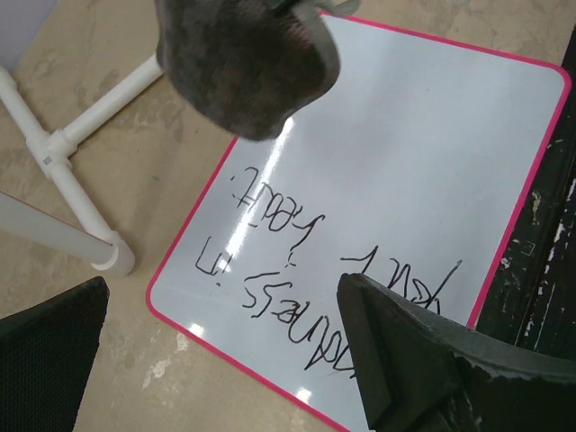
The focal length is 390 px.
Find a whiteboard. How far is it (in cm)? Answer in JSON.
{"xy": [382, 189], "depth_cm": 39.6}
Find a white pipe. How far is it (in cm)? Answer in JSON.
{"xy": [147, 74], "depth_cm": 49.9}
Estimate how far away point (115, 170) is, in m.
0.489
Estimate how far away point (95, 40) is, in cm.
57.5
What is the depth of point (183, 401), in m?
0.381
